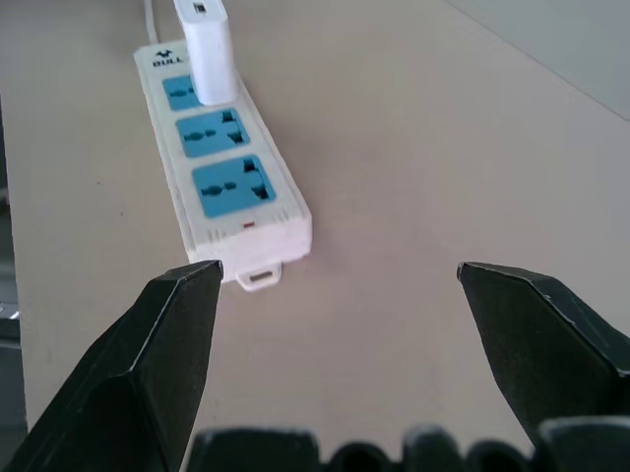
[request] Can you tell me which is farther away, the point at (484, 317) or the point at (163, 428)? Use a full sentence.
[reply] Out of the point at (484, 317) and the point at (163, 428), the one further from the camera is the point at (484, 317).
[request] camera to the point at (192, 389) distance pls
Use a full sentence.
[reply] The point at (192, 389) sits 77 millimeters from the camera.
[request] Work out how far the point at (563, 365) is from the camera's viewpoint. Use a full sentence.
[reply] In camera coordinates, the point at (563, 365) has a depth of 65 millimeters.
